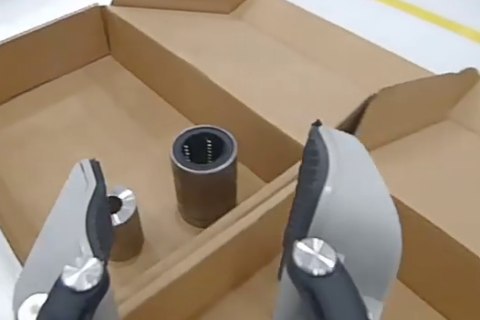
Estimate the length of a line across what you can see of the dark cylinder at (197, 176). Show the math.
Physical span ≈ 4.8 cm
Edges: (172, 176), (236, 176)
Span in the image = 236 - 172 = 64 px
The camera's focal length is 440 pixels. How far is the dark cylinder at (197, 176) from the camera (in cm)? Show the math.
Depth = focal length · physical span / span in the image = 440 · 4.8 / 64 = 33.0 cm
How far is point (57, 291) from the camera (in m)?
0.085
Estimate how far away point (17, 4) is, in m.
0.645
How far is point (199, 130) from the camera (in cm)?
35.0
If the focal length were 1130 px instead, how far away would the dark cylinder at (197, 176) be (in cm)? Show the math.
Depth = focal length · physical span / span in the image = 1130 · 4.8 / 64 = 84.8 cm
